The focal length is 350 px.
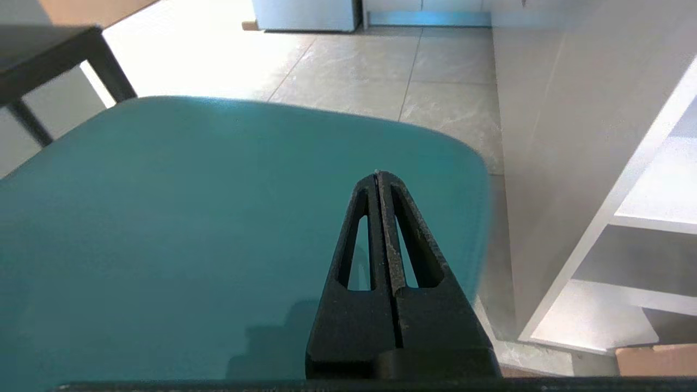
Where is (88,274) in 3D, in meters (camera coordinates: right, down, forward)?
(-0.173, 0.051, 0.228)

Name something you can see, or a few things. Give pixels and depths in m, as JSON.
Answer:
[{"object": "teal seat", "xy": [191, 218], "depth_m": 0.251}]

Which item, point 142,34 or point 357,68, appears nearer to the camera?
point 357,68

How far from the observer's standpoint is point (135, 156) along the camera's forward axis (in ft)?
1.025

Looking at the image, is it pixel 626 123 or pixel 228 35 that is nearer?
pixel 626 123

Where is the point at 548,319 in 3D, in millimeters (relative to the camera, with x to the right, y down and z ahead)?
(384, 236, 668)

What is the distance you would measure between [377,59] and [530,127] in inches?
46.49

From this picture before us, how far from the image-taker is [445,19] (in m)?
1.957

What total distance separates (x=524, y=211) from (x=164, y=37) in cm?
241.4

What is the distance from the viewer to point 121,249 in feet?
0.775

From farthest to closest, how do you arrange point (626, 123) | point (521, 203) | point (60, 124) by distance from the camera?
point (60, 124), point (521, 203), point (626, 123)

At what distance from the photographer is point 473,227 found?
23.8cm

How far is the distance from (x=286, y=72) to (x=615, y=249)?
1548 mm

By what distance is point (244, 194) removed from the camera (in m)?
0.265

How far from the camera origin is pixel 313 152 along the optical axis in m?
0.298

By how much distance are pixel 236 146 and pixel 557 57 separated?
0.637m

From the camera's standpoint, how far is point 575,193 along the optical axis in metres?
0.491

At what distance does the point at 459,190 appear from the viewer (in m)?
0.259
